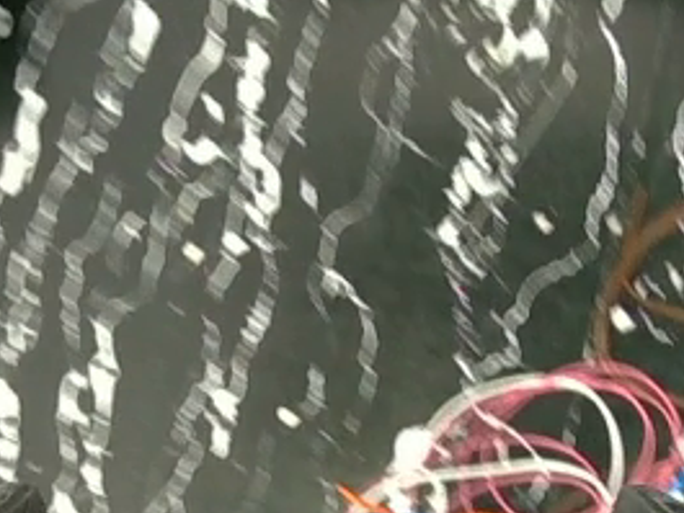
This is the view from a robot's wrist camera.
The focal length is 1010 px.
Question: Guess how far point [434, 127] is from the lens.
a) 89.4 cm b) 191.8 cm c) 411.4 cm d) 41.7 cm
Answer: d) 41.7 cm

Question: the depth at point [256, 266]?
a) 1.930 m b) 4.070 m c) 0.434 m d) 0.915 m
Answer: c) 0.434 m

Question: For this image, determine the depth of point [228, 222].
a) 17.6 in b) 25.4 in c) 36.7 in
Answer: a) 17.6 in

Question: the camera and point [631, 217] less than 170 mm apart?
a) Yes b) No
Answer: b) No

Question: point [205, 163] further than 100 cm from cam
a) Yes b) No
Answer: b) No

